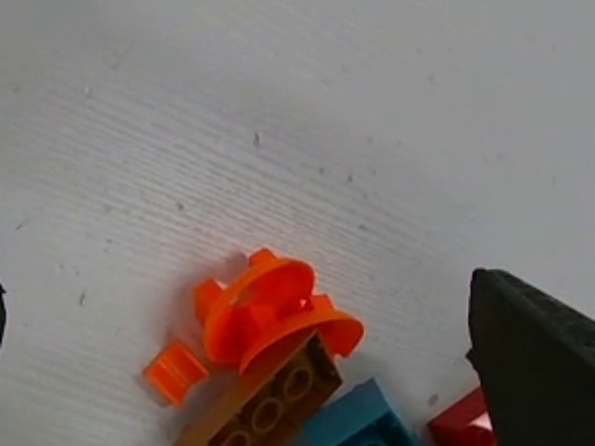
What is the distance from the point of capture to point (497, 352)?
0.447 feet

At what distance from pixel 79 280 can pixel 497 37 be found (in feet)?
0.720

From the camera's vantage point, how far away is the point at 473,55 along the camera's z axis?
354 millimetres

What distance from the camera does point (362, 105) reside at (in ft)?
1.058

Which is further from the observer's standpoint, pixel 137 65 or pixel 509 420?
pixel 137 65

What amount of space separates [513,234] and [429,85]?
7.8 cm

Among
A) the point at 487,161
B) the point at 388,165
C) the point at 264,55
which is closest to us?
the point at 264,55

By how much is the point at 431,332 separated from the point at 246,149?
0.365 feet

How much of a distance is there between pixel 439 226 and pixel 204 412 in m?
0.133

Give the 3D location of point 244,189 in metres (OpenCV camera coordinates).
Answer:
(-0.020, -0.012, 0.293)

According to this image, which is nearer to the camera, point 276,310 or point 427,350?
point 276,310

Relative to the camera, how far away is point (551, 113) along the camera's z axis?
1.234 feet

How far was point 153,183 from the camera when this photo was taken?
276 millimetres

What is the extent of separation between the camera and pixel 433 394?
1.085ft

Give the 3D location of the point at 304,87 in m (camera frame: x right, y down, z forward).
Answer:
(0.003, -0.053, 0.309)

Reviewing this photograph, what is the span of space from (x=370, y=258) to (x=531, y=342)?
20.0 centimetres

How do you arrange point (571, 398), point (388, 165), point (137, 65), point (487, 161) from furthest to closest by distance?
point (487, 161) > point (388, 165) > point (137, 65) > point (571, 398)

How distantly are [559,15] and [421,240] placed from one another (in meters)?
0.141

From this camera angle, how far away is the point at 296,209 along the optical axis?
0.304 meters

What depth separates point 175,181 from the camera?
0.280 meters

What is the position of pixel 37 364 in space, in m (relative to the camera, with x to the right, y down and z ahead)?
(-0.084, 0.046, 0.252)

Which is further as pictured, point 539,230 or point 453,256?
point 539,230

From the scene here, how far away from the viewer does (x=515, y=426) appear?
0.417 feet
